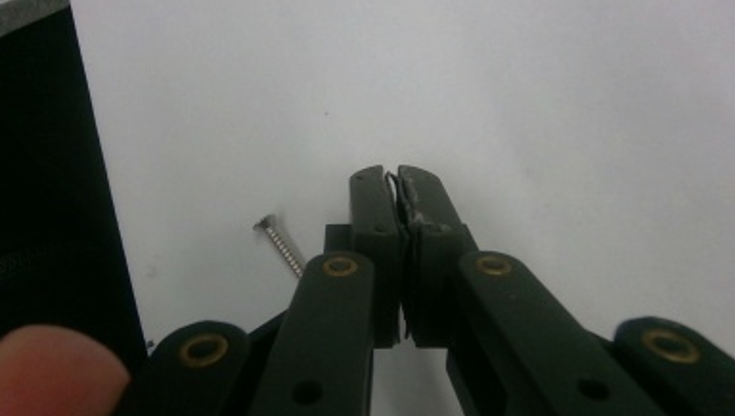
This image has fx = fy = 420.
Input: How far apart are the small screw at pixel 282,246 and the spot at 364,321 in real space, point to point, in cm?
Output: ~6.2 cm
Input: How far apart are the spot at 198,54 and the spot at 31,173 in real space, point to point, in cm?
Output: ~13.8 cm
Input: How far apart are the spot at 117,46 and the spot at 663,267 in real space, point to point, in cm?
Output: ~18.0 cm
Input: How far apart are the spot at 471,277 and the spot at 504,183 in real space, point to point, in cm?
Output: ~5.4 cm
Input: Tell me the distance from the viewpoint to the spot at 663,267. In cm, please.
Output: ~11.0 cm
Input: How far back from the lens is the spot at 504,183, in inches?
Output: ~4.7 in
